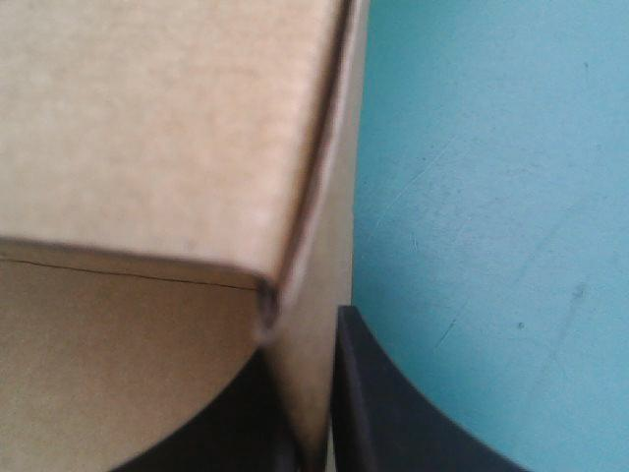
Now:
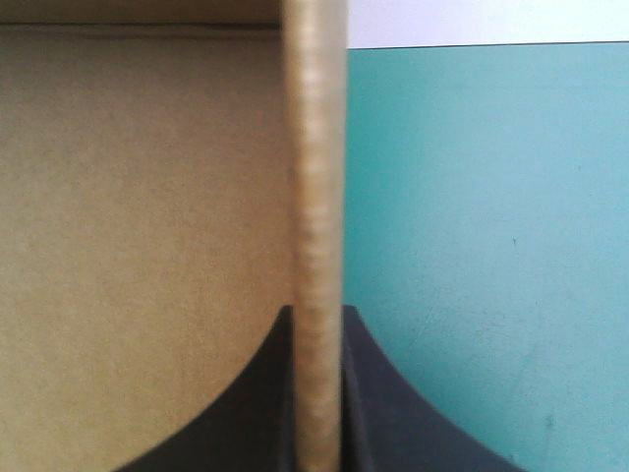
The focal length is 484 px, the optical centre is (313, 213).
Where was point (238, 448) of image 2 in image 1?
on the gripper
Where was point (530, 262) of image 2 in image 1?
[602, 93]
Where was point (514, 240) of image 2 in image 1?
[587, 63]
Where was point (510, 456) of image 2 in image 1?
[517, 324]
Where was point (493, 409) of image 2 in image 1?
[508, 266]
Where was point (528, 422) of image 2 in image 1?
[551, 287]
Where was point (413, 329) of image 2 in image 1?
[422, 159]
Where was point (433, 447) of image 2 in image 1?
on the gripper
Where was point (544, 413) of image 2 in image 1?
[576, 280]
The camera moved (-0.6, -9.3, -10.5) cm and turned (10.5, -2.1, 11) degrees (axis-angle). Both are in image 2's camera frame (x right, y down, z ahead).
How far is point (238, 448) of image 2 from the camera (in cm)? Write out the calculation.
Same point in image 1: it moves with the camera, so can't triangulate
Depth by eye ≈ 6.3 cm
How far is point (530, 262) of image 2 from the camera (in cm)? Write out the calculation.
Same point in image 1: (602, 93)
Lens distortion: small
Corrected for the turn = (602, 93) rotated by (-10.5, 2.1, -11) degrees = (595, 129)
Shift in y = 129 - 262 = -133 px
Pixels from centre = 129 - 213 = -84 px
Depth = (focal length × move down - pixels from centre × move ahead) / shift = (484 × (-9.3) - (-84) × (-10.5)) / (-133) = (-4501.2 - 882) / (-133) = -5383.2 / (-133) = 40.5 cm
